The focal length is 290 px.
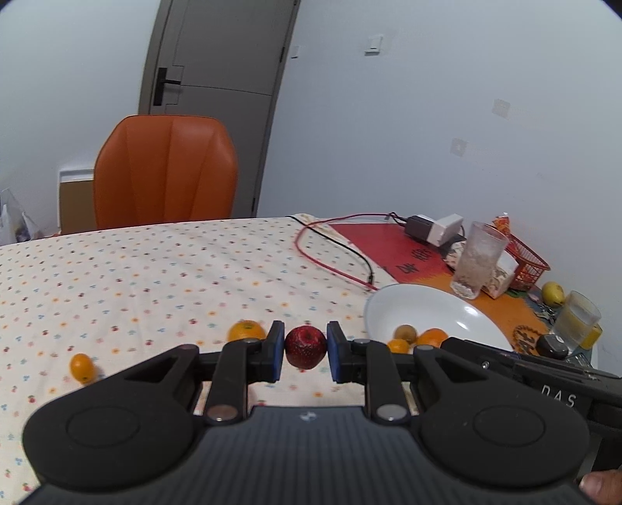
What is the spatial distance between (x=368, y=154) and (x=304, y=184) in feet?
1.659

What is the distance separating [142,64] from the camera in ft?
3.900

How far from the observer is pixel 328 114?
133.3 centimetres

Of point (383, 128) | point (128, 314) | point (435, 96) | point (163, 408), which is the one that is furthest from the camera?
point (383, 128)

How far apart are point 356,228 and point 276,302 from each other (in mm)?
350

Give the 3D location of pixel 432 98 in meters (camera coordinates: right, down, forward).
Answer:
(0.444, -0.571, 0.840)

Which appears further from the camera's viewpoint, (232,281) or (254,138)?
(254,138)

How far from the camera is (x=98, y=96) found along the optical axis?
1.137 metres

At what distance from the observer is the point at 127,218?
2.676 feet

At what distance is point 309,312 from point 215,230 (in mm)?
248

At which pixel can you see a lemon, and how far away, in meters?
(553,294), 0.499 meters

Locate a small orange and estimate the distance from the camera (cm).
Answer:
(82,367), 17.9 cm

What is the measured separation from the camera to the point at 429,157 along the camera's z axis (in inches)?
35.54

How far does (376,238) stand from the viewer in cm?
62.4

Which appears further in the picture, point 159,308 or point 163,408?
point 159,308

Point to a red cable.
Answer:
(322, 265)

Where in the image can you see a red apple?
(305, 347)

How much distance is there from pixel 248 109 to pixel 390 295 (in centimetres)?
176.6

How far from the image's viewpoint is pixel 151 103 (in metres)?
1.346

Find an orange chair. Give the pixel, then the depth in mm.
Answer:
[165, 177], 870 mm

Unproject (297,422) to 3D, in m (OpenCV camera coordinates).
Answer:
(-0.002, 0.036, 0.057)

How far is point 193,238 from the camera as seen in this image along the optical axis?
1.458 ft

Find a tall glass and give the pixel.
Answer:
(480, 260)
